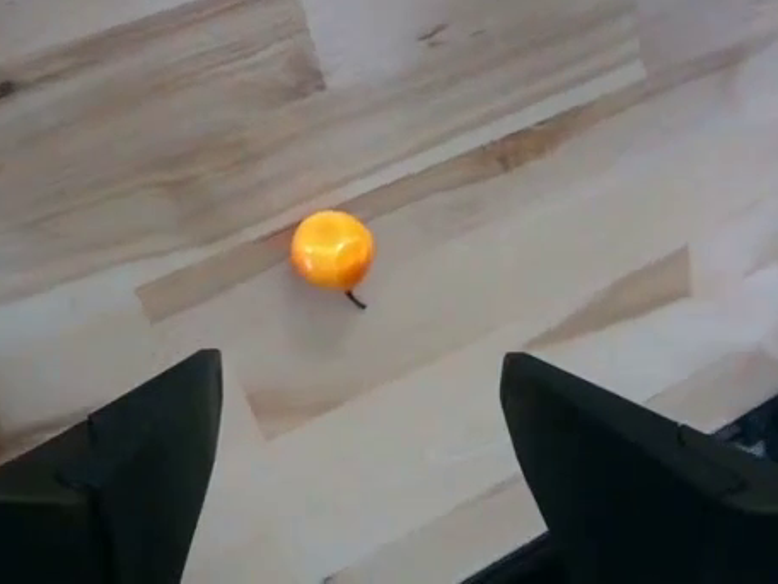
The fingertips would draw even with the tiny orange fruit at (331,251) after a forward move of one hundred one millimetres.
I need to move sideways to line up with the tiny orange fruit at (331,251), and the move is two millimetres left.
